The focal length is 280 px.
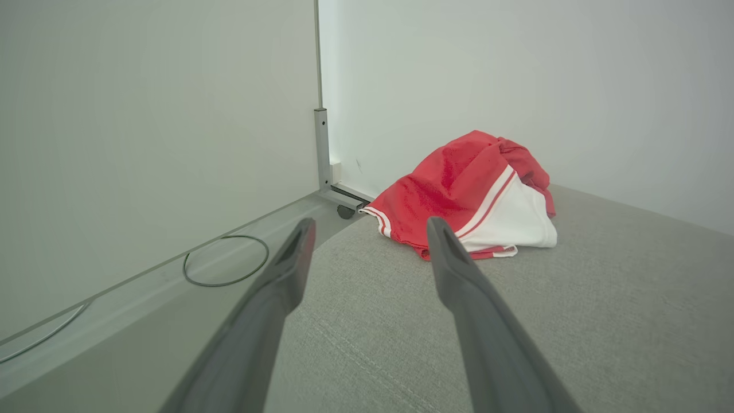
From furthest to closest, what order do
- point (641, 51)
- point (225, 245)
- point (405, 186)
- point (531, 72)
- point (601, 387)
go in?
point (225, 245), point (531, 72), point (641, 51), point (405, 186), point (601, 387)

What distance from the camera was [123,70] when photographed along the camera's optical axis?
0.53 meters

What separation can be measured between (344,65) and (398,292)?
898mm

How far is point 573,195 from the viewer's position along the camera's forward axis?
452 mm

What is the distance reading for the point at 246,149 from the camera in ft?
2.55

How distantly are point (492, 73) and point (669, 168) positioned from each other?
0.42 meters

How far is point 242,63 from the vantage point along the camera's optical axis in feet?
2.29

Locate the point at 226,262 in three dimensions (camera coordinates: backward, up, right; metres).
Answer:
(-0.838, -0.133, -0.431)

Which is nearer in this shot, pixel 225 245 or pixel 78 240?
pixel 78 240

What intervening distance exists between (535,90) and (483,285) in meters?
0.73

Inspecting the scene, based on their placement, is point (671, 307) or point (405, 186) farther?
point (405, 186)

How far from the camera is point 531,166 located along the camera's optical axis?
0.36 metres

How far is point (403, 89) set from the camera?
2.740ft

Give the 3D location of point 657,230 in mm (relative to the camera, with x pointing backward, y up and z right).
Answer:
(-354, -16, 391)

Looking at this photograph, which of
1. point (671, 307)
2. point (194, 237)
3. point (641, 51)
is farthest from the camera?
point (194, 237)

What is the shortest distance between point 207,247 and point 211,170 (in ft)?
0.82

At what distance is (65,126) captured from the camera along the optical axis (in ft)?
1.58

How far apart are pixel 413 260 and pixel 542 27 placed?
2.052 ft

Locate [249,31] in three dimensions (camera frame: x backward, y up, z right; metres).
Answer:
(-0.684, 0.478, -0.301)

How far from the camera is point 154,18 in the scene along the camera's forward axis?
535 mm

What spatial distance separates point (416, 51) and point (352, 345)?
0.80 meters

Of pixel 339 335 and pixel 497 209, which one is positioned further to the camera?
pixel 497 209

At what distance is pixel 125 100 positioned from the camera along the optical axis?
542 millimetres
